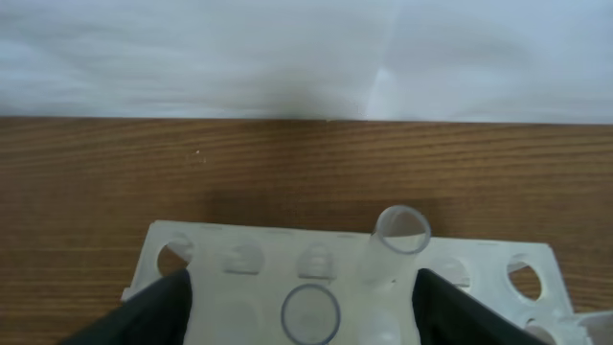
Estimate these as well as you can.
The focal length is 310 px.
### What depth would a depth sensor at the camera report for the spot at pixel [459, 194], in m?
0.252

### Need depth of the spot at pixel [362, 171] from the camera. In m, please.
0.263

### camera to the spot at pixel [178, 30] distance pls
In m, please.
0.217

